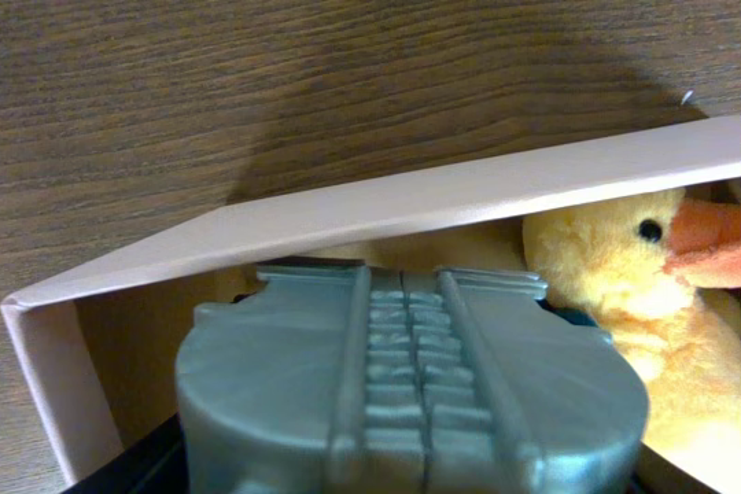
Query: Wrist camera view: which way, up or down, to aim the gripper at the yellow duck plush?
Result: up
